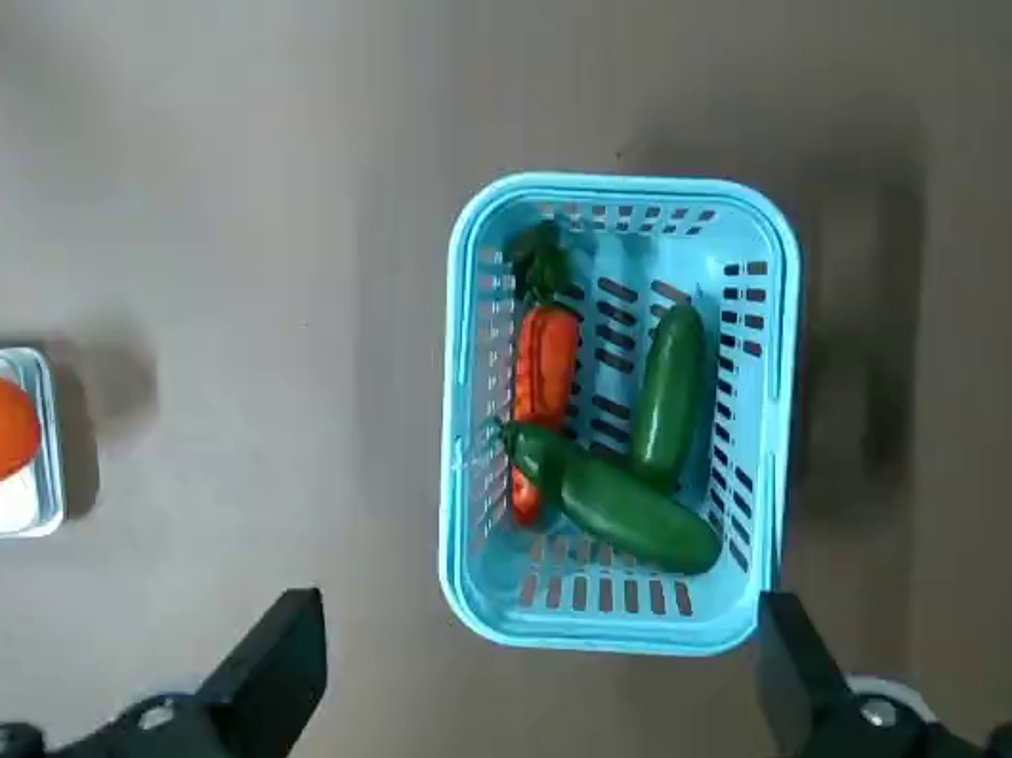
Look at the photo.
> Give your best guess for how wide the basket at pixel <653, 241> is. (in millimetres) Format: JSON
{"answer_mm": 198}
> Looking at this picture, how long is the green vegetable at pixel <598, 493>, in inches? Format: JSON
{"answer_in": 6.8}
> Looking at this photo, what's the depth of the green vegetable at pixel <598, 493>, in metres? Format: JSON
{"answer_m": 0.509}
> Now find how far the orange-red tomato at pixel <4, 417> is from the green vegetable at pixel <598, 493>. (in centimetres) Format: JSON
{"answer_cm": 41.3}
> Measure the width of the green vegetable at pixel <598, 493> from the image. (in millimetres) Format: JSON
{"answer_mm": 51}
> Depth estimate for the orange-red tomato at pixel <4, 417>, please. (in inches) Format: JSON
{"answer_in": 19.9}
